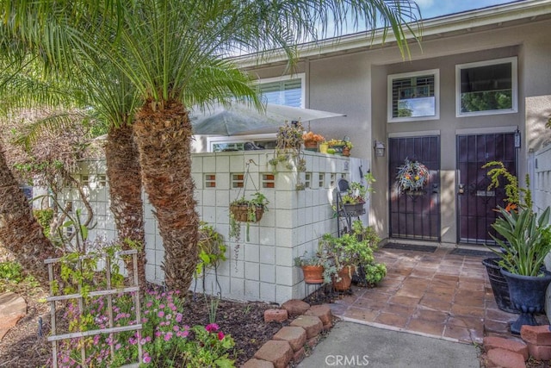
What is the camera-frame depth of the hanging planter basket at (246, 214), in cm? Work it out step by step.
Opposite edges: (230, 211), (264, 212)
Physical span parallel to the image plane ~ 38.8 cm
Apparent span = sqrt((264 - 230)**2 + (212 - 211)**2) = 34 px
Focal length ~ 350 px
Distance from the camera = focal length * physical span / apparent span = 350 * 38.8 / 34 = 399.4 cm
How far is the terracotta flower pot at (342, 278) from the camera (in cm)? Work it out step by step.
Opposite edges: (347, 265), (341, 291)
Physical span parallel to the image plane ~ 33.8 cm
Apparent span = sqrt((347 - 341)**2 + (291 - 265)**2) = 27 px
Distance from the camera = focal length * physical span / apparent span = 350 * 33.8 / 27 = 438.1 cm
